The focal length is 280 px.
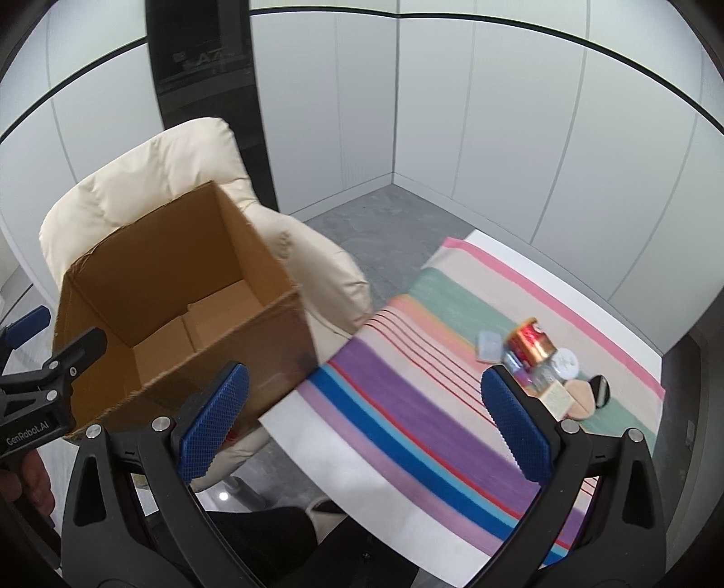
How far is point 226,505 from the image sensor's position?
0.519 metres

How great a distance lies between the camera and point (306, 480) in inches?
23.72

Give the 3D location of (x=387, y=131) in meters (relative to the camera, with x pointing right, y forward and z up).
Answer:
(0.129, 1.353, 0.839)

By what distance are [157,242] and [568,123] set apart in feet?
4.086

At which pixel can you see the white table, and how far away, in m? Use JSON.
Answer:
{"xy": [344, 457], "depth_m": 0.279}

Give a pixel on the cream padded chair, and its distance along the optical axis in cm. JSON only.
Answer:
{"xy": [150, 177], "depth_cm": 42.5}

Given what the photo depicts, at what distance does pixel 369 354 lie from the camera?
0.369 metres

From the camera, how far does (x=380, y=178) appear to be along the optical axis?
5.069ft

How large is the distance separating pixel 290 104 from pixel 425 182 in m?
0.834

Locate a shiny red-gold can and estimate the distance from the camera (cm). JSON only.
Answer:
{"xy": [530, 344], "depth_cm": 32.2}

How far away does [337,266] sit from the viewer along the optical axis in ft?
1.318

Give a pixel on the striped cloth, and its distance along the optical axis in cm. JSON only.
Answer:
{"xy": [407, 407], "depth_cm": 32.0}

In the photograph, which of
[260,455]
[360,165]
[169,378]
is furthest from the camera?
[360,165]

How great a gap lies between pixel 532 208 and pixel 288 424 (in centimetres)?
120.4

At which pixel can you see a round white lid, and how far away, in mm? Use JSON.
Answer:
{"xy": [566, 362], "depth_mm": 329}

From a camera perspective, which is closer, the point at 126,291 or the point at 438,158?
the point at 126,291

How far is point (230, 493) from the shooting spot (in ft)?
1.416

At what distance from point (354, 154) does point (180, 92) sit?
2.990 feet

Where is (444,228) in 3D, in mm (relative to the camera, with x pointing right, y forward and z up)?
(399, 1322, 280)

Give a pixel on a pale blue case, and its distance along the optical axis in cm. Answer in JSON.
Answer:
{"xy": [490, 346], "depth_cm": 35.9}

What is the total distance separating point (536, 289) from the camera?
44.9 centimetres

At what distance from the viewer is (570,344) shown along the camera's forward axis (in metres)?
0.366

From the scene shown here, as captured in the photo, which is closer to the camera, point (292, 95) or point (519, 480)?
point (519, 480)
